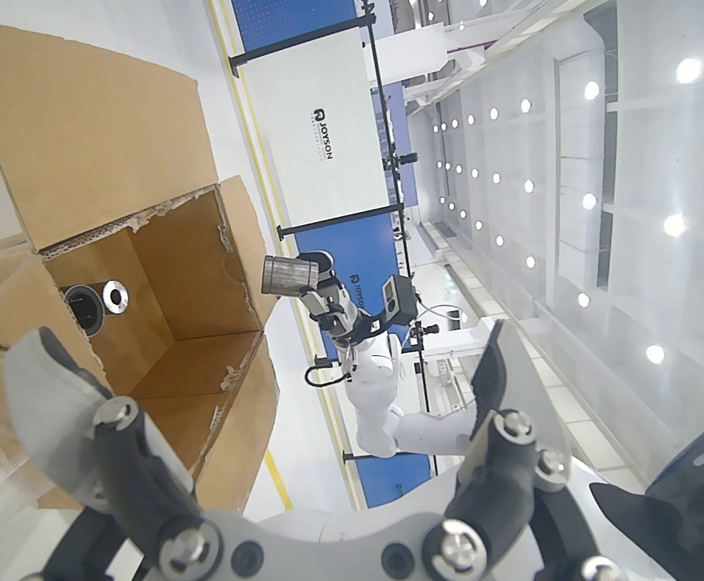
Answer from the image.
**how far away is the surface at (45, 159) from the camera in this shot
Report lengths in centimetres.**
Approximately 18.7 centimetres.

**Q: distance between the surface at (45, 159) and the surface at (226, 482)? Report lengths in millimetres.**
Approximately 315 millimetres.

